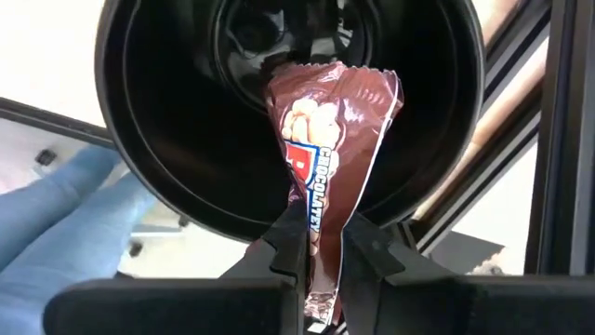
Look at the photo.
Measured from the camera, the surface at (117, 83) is 118mm away.
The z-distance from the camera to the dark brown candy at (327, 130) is 85mm.
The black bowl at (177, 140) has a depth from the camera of 161mm.
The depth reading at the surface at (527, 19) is 188mm.
